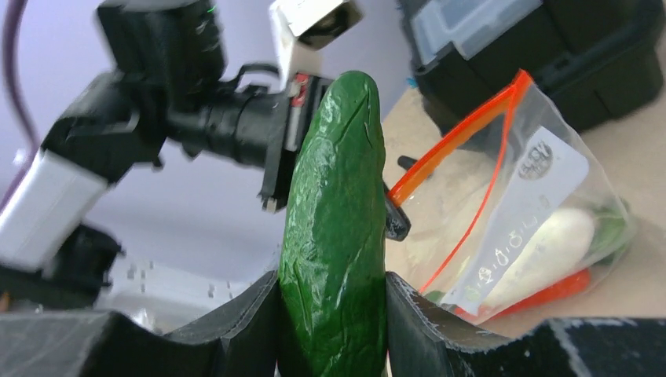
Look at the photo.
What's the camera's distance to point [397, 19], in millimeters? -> 683 millimeters
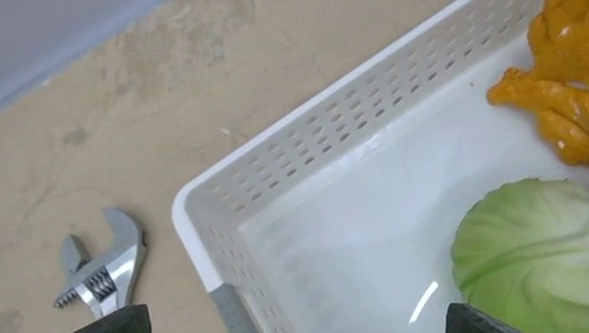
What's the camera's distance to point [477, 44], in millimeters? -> 374 millimeters
